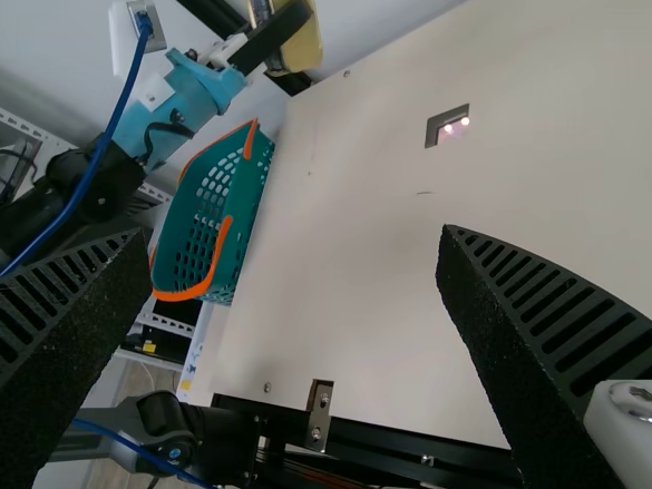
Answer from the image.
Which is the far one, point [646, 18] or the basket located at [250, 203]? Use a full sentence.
Between point [646, 18] and the basket located at [250, 203], the one lying at greater depth is the basket located at [250, 203].

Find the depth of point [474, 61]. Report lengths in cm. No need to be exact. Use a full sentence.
From where the picture was taken, point [474, 61] is about 59 cm away.

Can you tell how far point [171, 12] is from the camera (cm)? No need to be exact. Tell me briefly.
The z-distance from the camera to point [171, 12] is 82 cm.

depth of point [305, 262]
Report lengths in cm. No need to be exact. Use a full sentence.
The estimated depth of point [305, 262] from the camera is 67 cm.

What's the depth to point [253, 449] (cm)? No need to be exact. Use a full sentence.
In this image, the depth of point [253, 449] is roughly 59 cm.

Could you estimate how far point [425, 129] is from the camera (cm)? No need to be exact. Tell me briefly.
Along the camera's viewing axis, point [425, 129] is 60 cm out.

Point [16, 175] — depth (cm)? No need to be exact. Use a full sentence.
From where the picture was taken, point [16, 175] is about 112 cm away.

